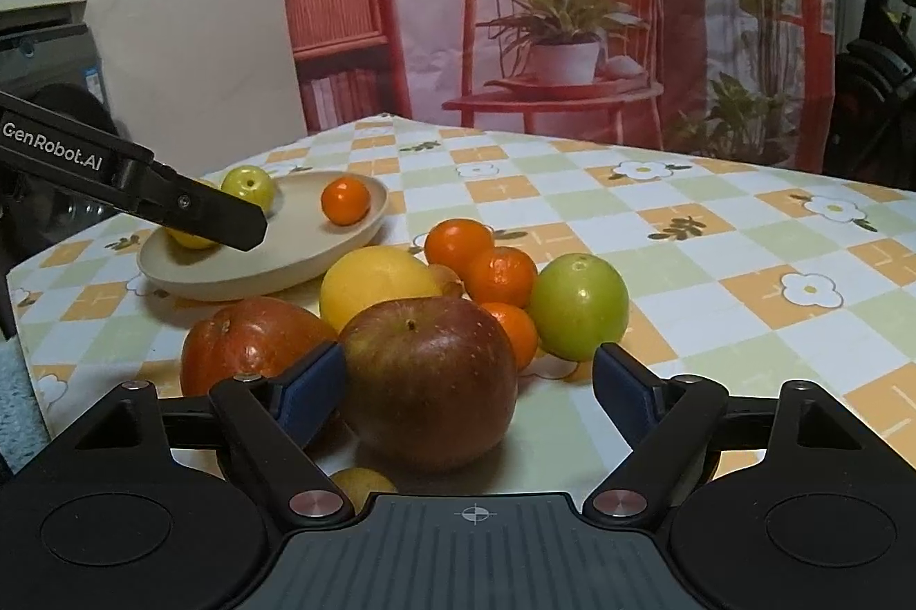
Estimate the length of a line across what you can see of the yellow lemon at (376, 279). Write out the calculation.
Actual size: about 5.0 cm
Edges: (319, 301), (422, 263)
Size in pixels = sqrt((422 - 319)^2 + (301 - 263)^2) = 110 px
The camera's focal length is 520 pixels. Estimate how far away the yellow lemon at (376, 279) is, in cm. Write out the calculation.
Depth = focal length * actual size / size in pixels = 520 * 5.0 / 110 = 23.6 cm
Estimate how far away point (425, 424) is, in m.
0.13
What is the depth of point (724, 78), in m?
1.02
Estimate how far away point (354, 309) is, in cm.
21.3
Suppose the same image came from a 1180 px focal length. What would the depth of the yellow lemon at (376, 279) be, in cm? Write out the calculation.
Depth = focal length * actual size / size in pixels = 1180 * 5.0 / 110 = 53.6 cm
